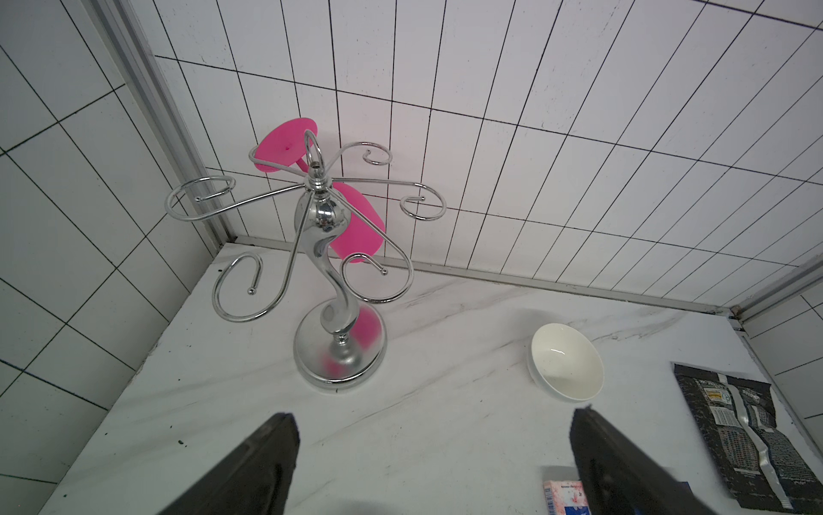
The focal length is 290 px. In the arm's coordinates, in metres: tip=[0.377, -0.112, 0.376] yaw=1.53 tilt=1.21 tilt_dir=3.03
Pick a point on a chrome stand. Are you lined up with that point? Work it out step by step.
Chrome stand: pixel (341, 331)
Where the gripper would land if lowered straight down: (372, 505)
Offset right in the picture ≈ -0.067 m
Offset up in the picture ≈ 0.178 m
Picture right, in the arm's axes = (cos(yaw), sin(yaw)) = (cos(1.53), sin(1.53)) = (0.041, 0.999)
Picture up, in the arm's axes = (-sin(yaw), cos(yaw)) = (-0.999, 0.041)
Move = offset right * picture right + offset up * picture up = -0.067 * (0.041, 0.999) + 0.178 * (-0.999, 0.041) = (-0.181, -0.060) m
Target = tip + move = (0.377, -0.112) + (-0.181, -0.060) = (0.196, -0.172) m
Distance to move = sqrt((-0.181)^2 + (-0.060)^2) = 0.191 m
Lined up (within 0.02 m)? 0.191 >= 0.02, so no
